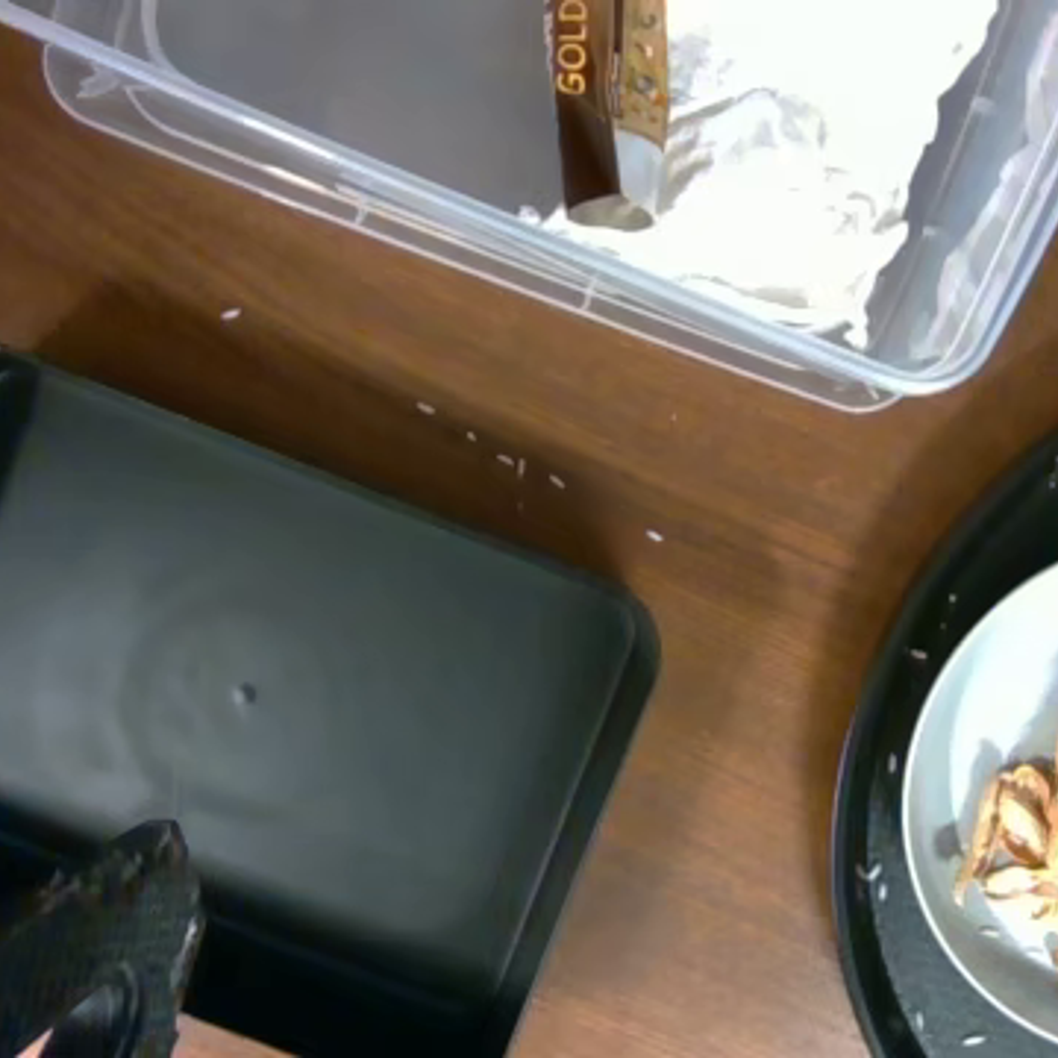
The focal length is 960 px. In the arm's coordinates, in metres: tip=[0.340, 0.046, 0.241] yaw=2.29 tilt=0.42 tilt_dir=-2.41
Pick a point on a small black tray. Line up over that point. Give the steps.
Small black tray: at (127, 630)
Going straight down, the gripper lands at: (671, 599)
Error right in the picture ≈ -0.200 m
Error up in the picture ≈ -0.013 m
Picture right, in the arm's axes = (cos(yaw), sin(yaw)) = (cos(2.29), sin(2.29)) = (-0.659, 0.752)
Picture up, in the arm's axes = (-sin(yaw), cos(yaw)) = (-0.752, -0.659)
Move = error right * picture right + error up * picture up = -0.200 * (-0.659, 0.752) + (-0.013) * (-0.752, -0.659) = (0.142, -0.142) m
Target = tip + move = (0.340, 0.046) + (0.142, -0.142) = (0.482, -0.096) m
Distance to move = sqrt(0.142^2 + (-0.142)^2) = 0.201 m
Lined up already (within 0.02 m)? 0.201 >= 0.02, so no
